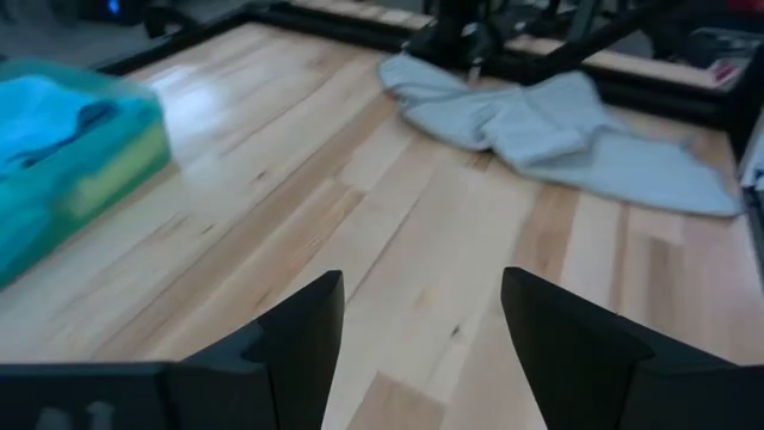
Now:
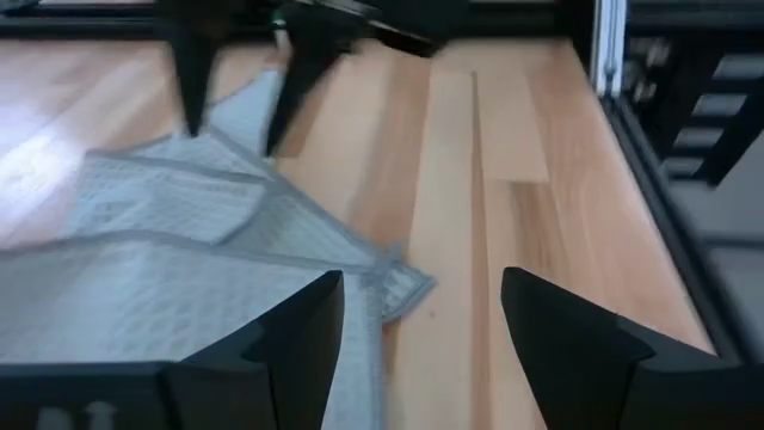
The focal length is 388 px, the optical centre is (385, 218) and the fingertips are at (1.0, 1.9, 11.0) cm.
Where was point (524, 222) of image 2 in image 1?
[655, 272]
